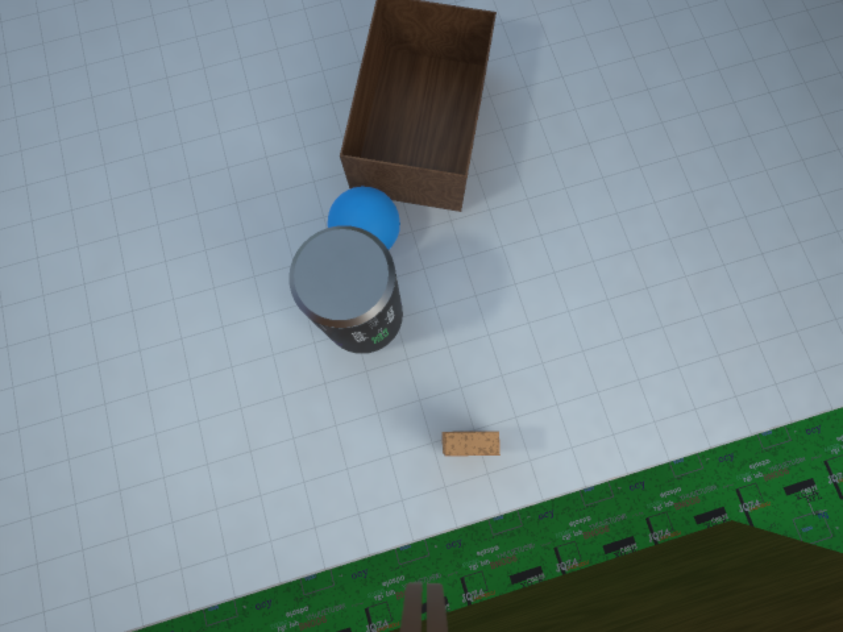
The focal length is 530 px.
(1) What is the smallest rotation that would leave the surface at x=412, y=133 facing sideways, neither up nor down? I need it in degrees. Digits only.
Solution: 90
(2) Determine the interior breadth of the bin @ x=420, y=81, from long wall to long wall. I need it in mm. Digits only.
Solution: 95
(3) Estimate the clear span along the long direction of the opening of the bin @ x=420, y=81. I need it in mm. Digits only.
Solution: 144
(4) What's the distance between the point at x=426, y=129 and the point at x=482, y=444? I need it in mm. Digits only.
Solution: 282
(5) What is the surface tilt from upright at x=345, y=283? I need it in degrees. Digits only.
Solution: 90
